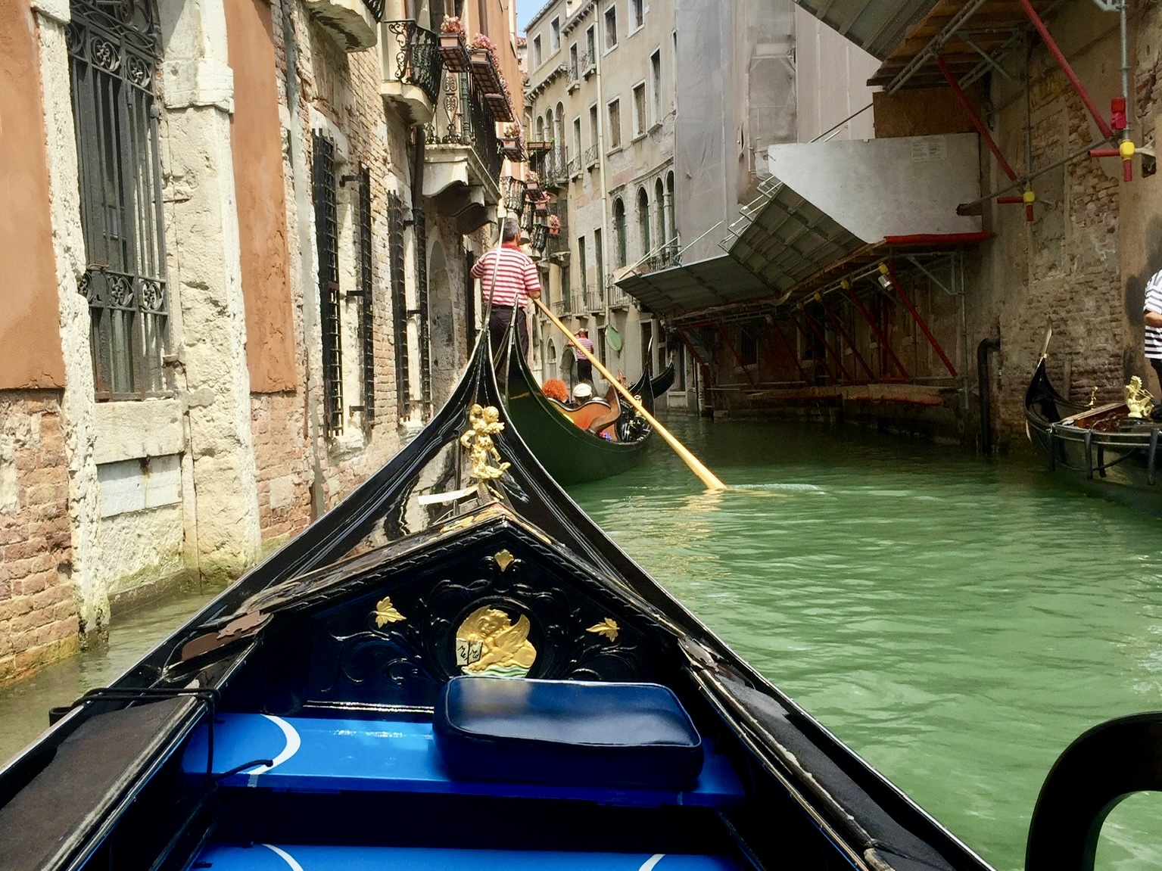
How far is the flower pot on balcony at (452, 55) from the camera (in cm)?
843.8
